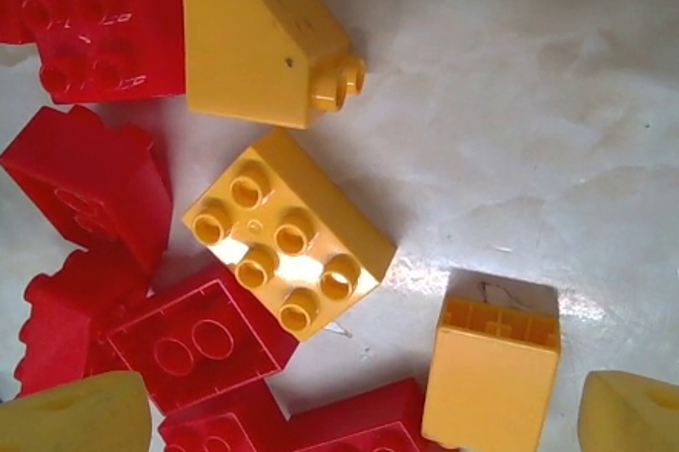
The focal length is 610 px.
Query: How far ahead, along the approach direction, is the orange-yellow brick at [492, 374] from the gripper fingers?
[A] 4.9 cm
[B] 3.0 cm
Result: [A]
Query: What is the lateral distance, with direction, from the gripper tips to the orange-yellow brick at [492, 374]?
[A] right by 3.4 cm
[B] left by 3.4 cm
Result: [A]
